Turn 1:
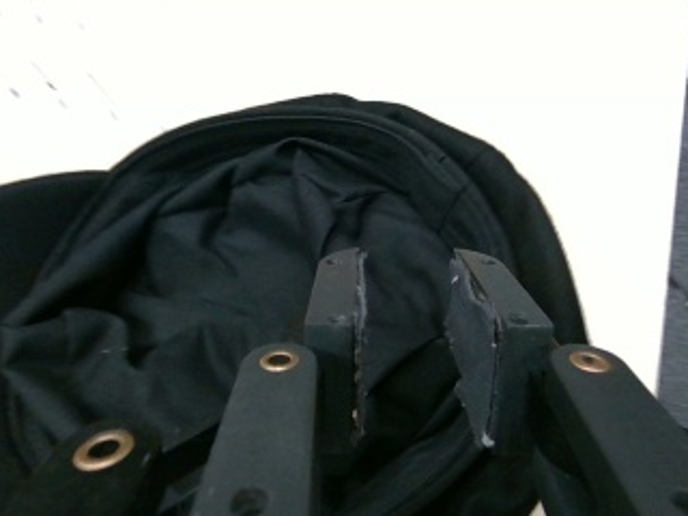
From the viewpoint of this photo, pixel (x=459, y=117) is 270 mm away.
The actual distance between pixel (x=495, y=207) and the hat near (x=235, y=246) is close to 124 mm.
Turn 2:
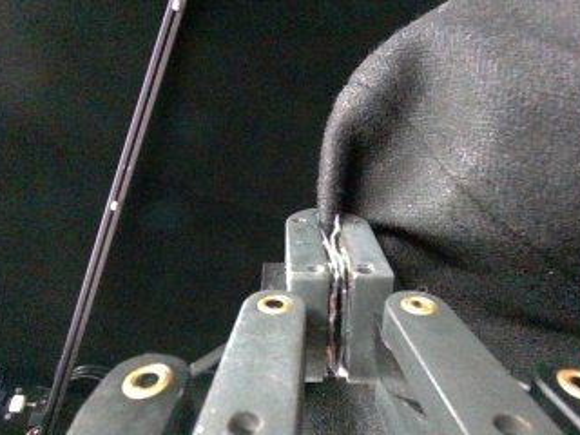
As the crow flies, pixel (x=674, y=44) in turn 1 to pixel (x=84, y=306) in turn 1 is 353 mm.
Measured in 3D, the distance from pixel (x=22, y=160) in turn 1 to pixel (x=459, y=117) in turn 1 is 278 mm.
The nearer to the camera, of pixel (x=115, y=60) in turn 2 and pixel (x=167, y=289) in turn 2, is pixel (x=115, y=60) in turn 2.
